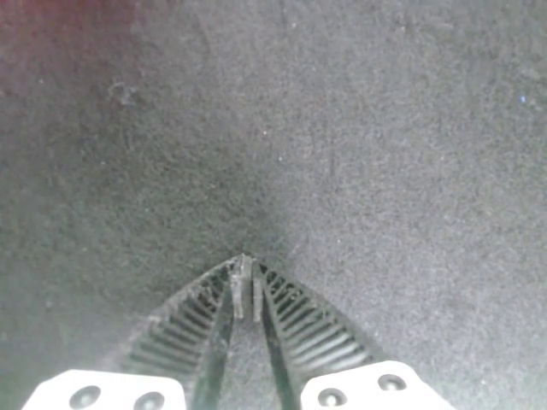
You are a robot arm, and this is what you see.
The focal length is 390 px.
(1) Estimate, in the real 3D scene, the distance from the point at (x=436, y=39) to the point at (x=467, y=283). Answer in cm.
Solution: 8.4
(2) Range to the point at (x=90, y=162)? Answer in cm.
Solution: 12.6
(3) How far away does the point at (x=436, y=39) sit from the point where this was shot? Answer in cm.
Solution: 13.1
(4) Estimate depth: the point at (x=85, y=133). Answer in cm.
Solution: 12.5
